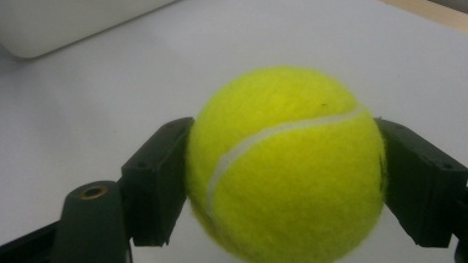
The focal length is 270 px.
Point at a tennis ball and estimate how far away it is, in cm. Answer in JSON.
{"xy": [285, 153], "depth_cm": 7.1}
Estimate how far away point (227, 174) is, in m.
0.073
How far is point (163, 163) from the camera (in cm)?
6.9
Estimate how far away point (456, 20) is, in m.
0.362
